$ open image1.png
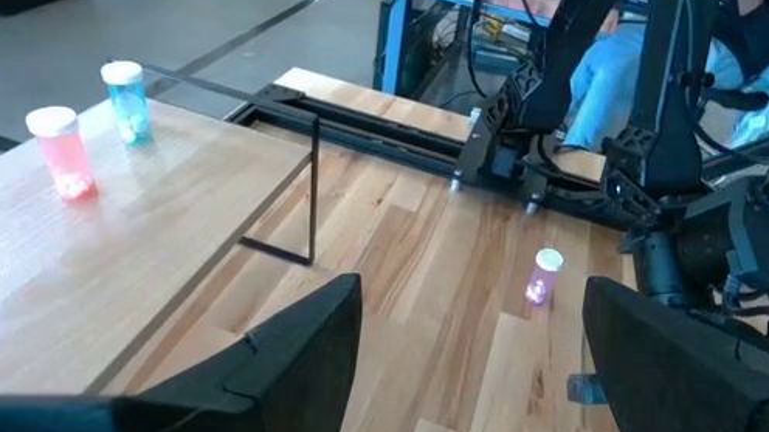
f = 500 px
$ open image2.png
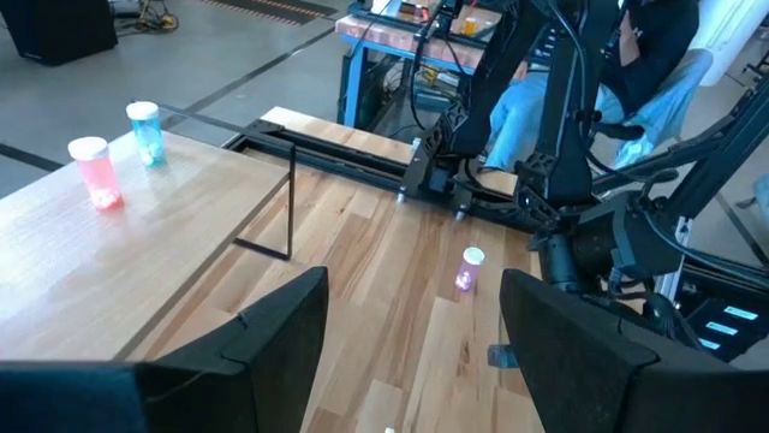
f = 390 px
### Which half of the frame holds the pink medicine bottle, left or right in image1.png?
left

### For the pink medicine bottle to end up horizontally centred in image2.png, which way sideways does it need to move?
right

